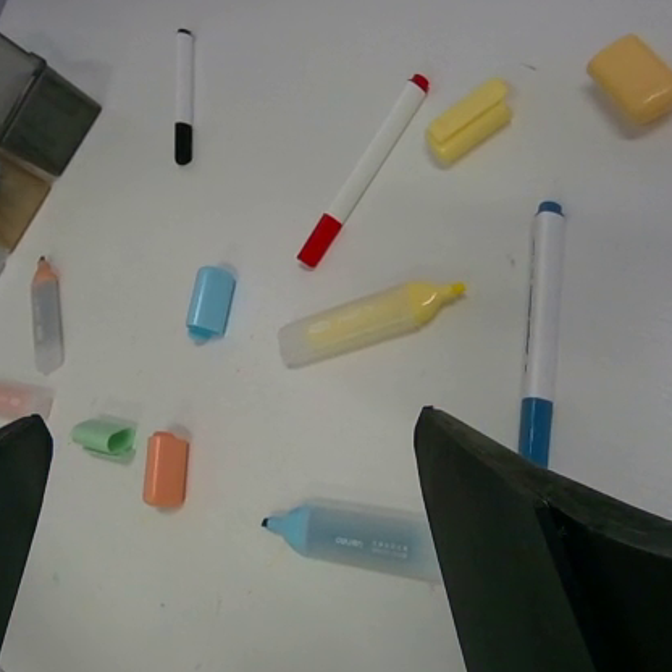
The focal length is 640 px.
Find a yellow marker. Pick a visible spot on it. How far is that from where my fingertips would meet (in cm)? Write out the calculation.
Where the fingertips would meet: at (231, 426), depth ≈ 14.9 cm
Yellow marker: at (482, 113), depth ≈ 31.5 cm
Ahead = object depth − fingertip depth = 31.5 − 14.9 = 16.6 cm
Right of the fingertips ≈ 11.9 cm
Down from the fingertips ≈ -13.3 cm
Distance = √(ahead² + right² + down²) = √(16.6² + 11.9² + (-13.3)²) = 24.4 cm
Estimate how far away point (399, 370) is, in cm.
31.9
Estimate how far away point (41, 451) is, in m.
0.14
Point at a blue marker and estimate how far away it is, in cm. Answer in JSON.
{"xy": [550, 225], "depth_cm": 28.8}
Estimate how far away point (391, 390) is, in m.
0.32
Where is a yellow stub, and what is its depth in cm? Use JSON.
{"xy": [640, 81], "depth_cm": 27.1}
